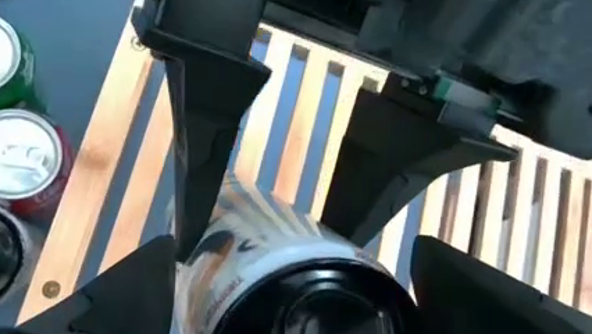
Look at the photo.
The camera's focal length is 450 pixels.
Query: Is the distance from the camera to the point at 113,279 smaller than the distance from the camera to the point at 552,292?
Result: yes
Query: depth from camera for the point at 366,142
Measure in centimetres.
Result: 17.3
Query: How far into the scene is the point at 110,128, counting from the camera, in centimetres?
Result: 23.3
